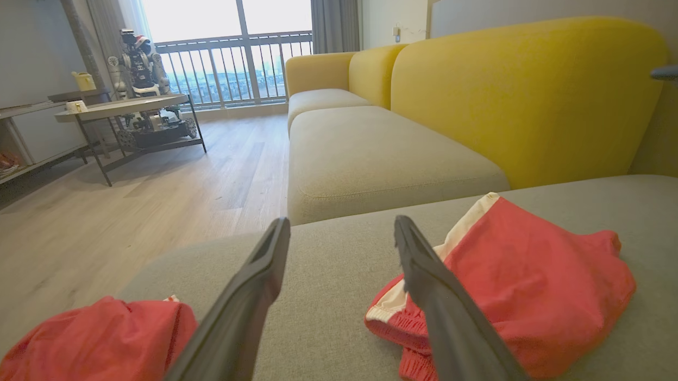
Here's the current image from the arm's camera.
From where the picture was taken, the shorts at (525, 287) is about 25 centimeters away.
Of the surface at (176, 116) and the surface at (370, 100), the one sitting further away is the surface at (176, 116).
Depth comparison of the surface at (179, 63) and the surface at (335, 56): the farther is the surface at (179, 63).
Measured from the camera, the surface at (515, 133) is 65 centimeters away.
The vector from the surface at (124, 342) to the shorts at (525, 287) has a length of 34 centimeters.
